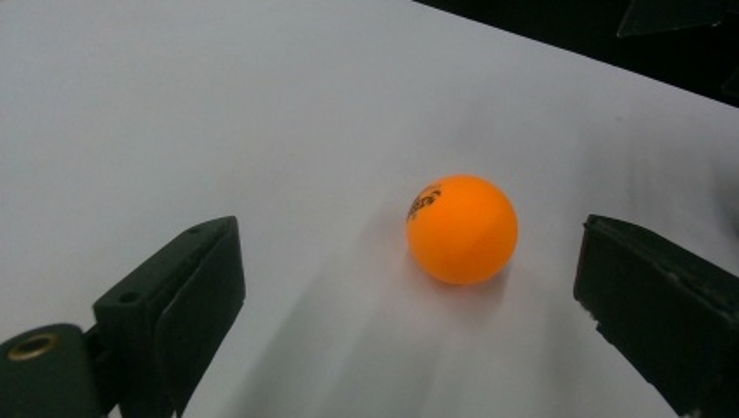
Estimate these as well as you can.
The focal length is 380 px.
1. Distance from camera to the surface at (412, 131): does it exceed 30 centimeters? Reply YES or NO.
NO
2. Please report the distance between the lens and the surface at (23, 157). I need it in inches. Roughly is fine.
6 inches
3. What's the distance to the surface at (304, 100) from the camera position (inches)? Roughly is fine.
9 inches
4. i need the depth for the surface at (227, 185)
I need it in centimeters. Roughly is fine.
17 centimeters
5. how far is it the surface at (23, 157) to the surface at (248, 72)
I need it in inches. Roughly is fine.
5 inches
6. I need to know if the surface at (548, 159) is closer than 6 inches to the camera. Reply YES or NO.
NO
